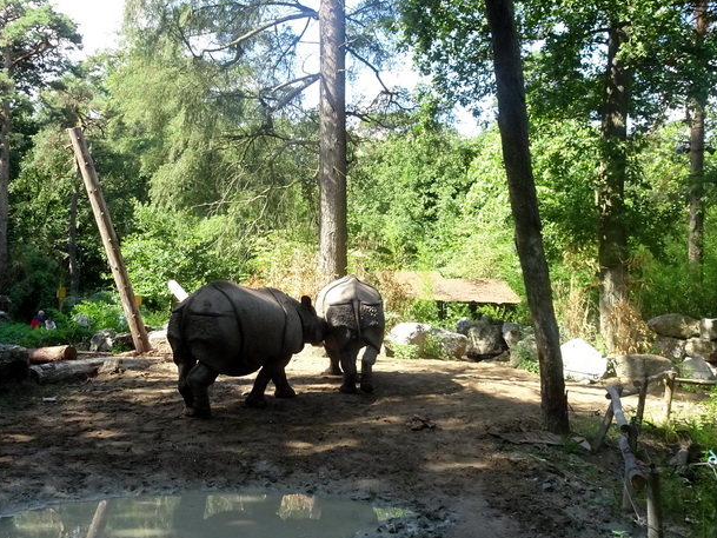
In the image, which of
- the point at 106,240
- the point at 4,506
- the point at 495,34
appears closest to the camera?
the point at 4,506

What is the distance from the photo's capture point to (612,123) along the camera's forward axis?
44.8 ft

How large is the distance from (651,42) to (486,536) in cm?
896

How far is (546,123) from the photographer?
13.7 meters

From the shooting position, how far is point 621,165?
13277 mm

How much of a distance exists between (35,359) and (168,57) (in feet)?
26.6

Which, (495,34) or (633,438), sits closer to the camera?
(633,438)

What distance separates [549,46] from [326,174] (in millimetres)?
4773

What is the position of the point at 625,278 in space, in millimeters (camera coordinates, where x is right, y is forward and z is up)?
(4591, 14012, -144)

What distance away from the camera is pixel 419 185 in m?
32.7

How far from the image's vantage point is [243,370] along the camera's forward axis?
8749 mm

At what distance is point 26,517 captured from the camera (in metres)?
5.83

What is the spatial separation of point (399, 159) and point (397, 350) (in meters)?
7.48

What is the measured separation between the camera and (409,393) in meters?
10.5

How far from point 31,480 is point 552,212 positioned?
10201 mm

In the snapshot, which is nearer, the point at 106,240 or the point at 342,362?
the point at 342,362

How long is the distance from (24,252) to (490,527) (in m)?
26.3

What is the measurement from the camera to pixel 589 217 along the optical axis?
1395 centimetres

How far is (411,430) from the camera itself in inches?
338

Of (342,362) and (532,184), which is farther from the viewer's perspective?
(342,362)

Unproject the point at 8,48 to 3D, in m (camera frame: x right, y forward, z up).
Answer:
(-12.64, 26.51, 7.97)

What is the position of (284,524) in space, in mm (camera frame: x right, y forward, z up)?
(-582, 6021, -1965)

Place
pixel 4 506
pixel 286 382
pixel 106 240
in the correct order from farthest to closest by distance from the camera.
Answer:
1. pixel 106 240
2. pixel 286 382
3. pixel 4 506
